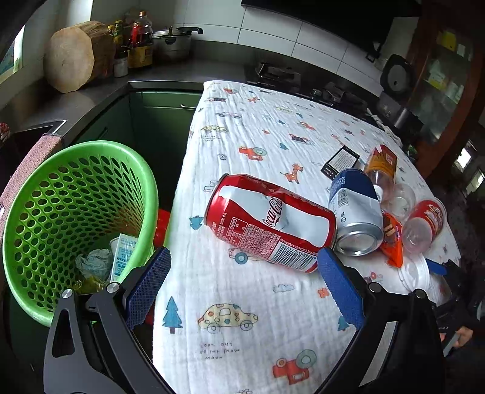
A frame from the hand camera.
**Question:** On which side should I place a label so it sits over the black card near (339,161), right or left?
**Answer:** Right.

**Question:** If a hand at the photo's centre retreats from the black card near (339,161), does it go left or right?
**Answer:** Left.

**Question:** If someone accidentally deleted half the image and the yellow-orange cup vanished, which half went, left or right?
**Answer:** Right.

